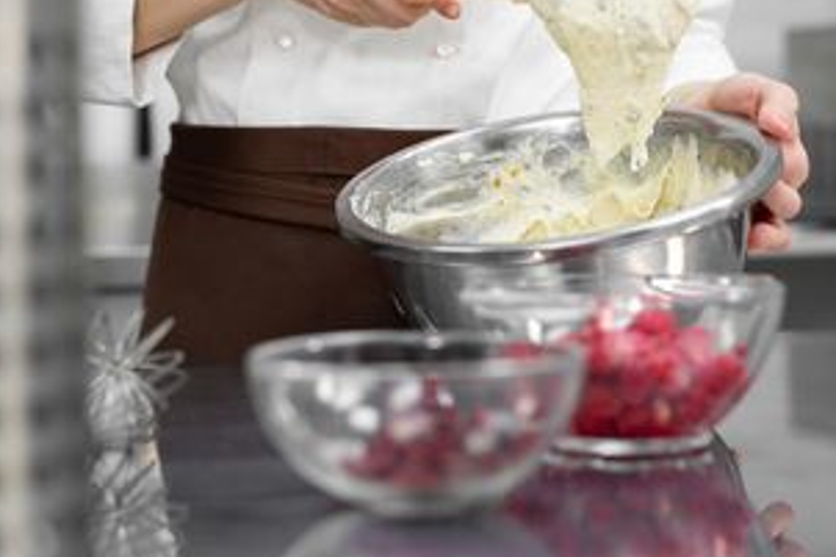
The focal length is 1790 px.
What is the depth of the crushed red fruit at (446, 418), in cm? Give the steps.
Edges: (348, 470), (543, 389)
Physical size ≈ 8.1 cm
Apparent size = √((543 − 348)² + (470 − 389)²) = 211 px
Distance = focal length × physical size ÷ apparent size = 1790 × 8.1 ÷ 211 = 68.7 cm
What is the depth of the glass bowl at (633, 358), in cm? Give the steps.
Edges: (463, 304), (785, 300)
Physical size ≈ 15.2 cm
Apparent size = √((785 − 463)² + (304 − 300)²) = 322 px
Distance = focal length × physical size ÷ apparent size = 1790 × 15.2 ÷ 322 = 84.5 cm
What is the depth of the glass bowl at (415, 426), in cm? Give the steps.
Edges: (250, 398), (579, 398)
Physical size ≈ 12.6 cm
Apparent size = 579 − 250 = 329 px
Distance = focal length × physical size ÷ apparent size = 1790 × 12.6 ÷ 329 = 68.6 cm
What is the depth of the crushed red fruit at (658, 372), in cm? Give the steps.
Edges: (584, 371), (748, 371)
Physical size ≈ 7.6 cm
Apparent size = 748 − 584 = 164 px
Distance = focal length × physical size ÷ apparent size = 1790 × 7.6 ÷ 164 = 83.0 cm
